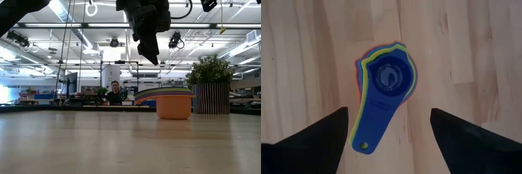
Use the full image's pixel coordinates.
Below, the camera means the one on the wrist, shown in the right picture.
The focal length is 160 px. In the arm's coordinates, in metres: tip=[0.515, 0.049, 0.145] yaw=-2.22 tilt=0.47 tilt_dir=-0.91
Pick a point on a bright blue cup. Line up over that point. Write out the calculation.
Bright blue cup: pixel (387, 83)
Spot straight below the gripper: (379, 112)
Offset right in the picture ≈ 0.010 m
Offset up in the picture ≈ 0.035 m
Picture right, in the arm's axes = (cos(yaw), sin(yaw)) = (cos(-2.22), sin(-2.22)) = (-0.605, -0.797)
Picture up, in the arm's axes = (-sin(yaw), cos(yaw)) = (0.797, -0.605)
Move = offset right × picture right + offset up × picture up = 0.010 × (-0.605, -0.797) + 0.035 × (0.797, -0.605) = (0.022, -0.029) m
New position = tip + move = (0.515, 0.049) + (0.022, -0.029) = (0.537, 0.020) m
Distance to move = √(0.022² + (-0.029)²) = 0.036 m
Lined up before moving (within 0.02 m)? 0.036 ≥ 0.02, so no
